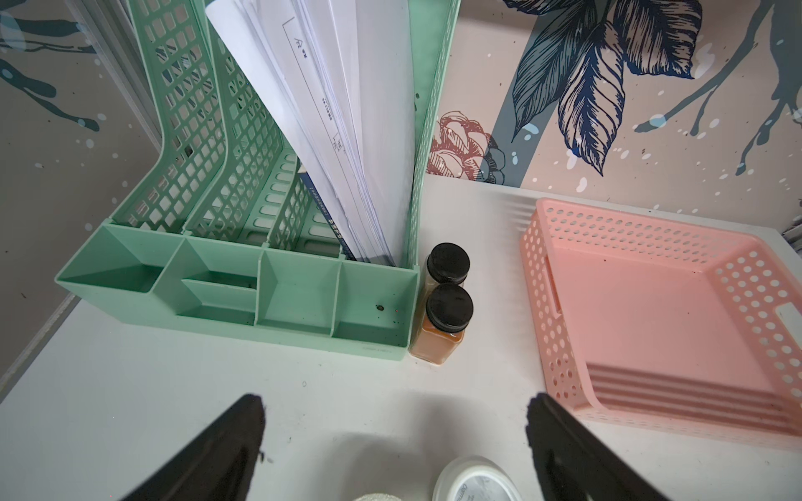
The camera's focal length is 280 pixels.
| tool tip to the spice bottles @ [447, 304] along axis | 5.8 inches |
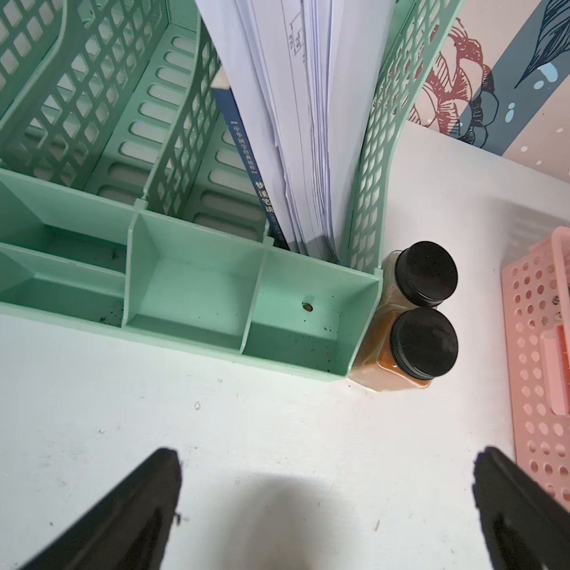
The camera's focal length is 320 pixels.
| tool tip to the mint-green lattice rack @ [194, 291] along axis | 6.1 inches |
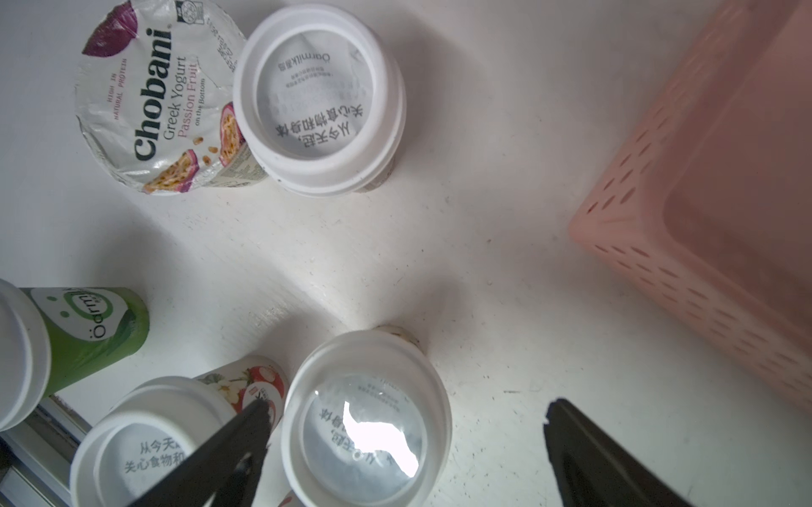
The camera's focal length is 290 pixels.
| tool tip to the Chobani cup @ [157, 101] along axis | 3.8 inches |
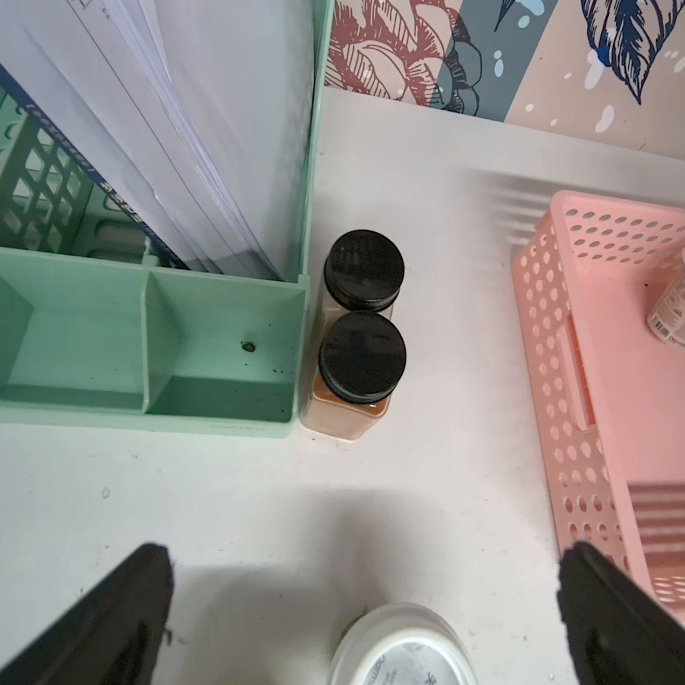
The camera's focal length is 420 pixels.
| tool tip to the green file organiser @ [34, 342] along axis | 6.0 inches |
